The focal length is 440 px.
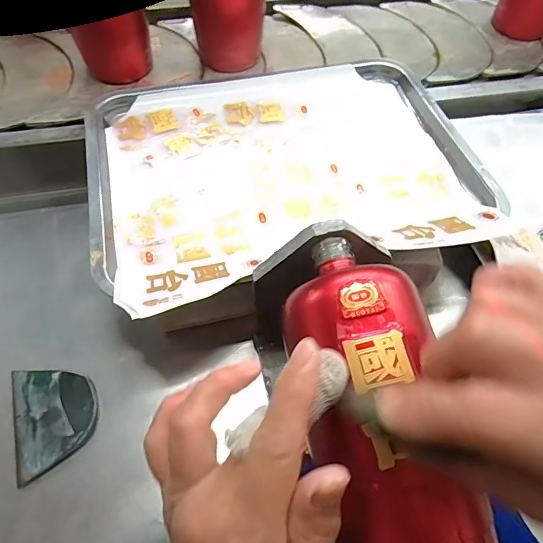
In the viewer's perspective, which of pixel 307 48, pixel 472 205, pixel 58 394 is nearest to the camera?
pixel 58 394

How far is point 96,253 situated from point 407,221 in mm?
252

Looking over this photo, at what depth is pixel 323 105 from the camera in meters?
0.47

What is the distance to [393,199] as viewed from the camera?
15.59 inches

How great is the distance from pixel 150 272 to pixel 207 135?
0.558 ft

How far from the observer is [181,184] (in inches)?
15.86

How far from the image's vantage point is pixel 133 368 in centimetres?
35.9

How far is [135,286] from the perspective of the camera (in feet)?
1.06

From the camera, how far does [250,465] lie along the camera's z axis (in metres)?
0.18

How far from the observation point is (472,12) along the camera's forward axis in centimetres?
63.5

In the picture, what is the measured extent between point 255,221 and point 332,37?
0.35 meters

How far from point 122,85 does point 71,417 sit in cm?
38.0

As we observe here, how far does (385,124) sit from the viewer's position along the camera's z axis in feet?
1.50

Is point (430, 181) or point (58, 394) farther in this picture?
point (430, 181)

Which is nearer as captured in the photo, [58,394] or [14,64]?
[58,394]

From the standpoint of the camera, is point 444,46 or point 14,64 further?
point 444,46

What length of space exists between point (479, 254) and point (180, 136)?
11.92 inches

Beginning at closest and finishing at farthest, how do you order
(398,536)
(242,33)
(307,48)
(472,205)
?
(398,536) → (472,205) → (242,33) → (307,48)

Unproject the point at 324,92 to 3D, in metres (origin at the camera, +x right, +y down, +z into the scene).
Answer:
(0.057, -0.193, 0.479)

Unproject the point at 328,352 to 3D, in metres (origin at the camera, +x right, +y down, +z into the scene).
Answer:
(0.027, 0.039, 0.212)

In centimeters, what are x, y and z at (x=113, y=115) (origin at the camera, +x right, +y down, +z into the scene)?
(-15.8, -15.6, 44.5)

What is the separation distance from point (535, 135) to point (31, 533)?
23.74 inches

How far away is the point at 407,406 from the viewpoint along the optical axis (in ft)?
0.55
